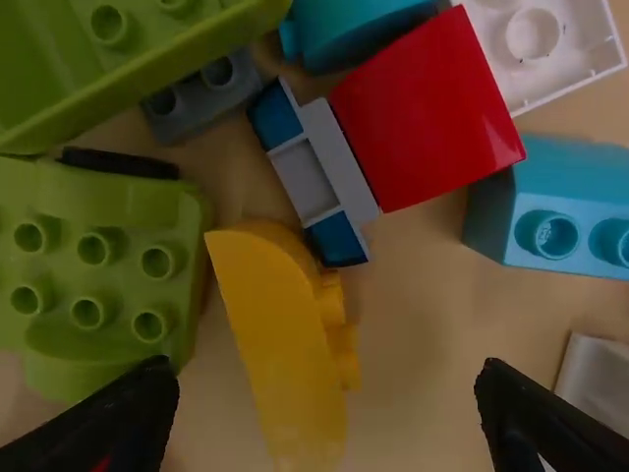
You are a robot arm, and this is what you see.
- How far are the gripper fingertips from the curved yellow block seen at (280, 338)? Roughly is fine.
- The gap is 0.02 m.
